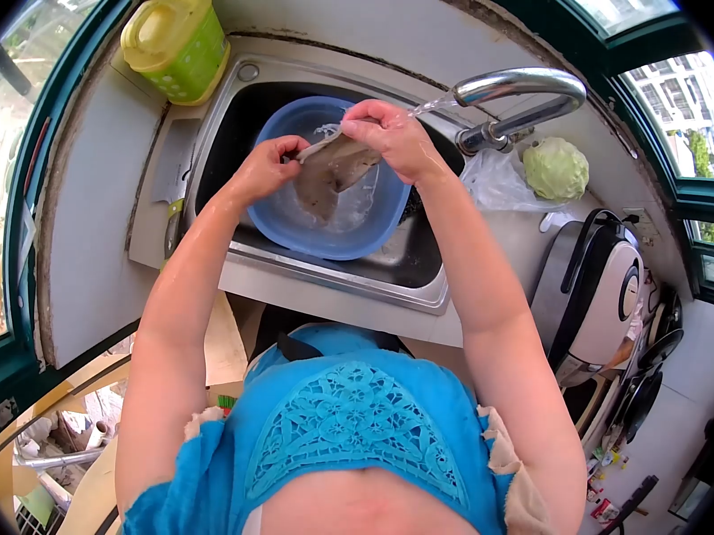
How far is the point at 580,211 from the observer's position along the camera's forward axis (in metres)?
0.533

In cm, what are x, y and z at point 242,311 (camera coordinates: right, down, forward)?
(-47.5, 18.2, 106.1)

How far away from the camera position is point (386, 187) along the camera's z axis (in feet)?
1.948

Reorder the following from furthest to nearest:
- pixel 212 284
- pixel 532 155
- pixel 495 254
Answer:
1. pixel 532 155
2. pixel 212 284
3. pixel 495 254

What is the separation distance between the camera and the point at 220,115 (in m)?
0.386

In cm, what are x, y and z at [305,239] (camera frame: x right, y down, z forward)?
(-10.6, -5.7, 55.8)

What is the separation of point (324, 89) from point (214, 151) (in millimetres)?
232

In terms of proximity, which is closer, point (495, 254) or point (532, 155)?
point (495, 254)

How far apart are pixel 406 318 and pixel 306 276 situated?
19.5 centimetres

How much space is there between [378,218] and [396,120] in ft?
1.075

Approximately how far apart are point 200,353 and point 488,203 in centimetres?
51.8

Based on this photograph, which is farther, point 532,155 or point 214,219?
point 532,155

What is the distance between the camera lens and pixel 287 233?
553 millimetres

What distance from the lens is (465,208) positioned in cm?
27.5

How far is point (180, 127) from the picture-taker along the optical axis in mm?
373

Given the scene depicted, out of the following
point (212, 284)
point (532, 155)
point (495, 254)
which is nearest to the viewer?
point (495, 254)

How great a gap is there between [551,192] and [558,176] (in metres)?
0.040

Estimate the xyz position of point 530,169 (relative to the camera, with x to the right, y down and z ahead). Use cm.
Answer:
(34.7, -19.7, 44.4)

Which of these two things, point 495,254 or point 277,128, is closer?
point 495,254

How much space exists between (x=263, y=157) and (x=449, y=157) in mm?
378

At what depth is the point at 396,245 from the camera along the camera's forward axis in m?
0.664

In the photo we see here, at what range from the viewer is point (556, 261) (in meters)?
0.436

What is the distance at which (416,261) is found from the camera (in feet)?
1.980
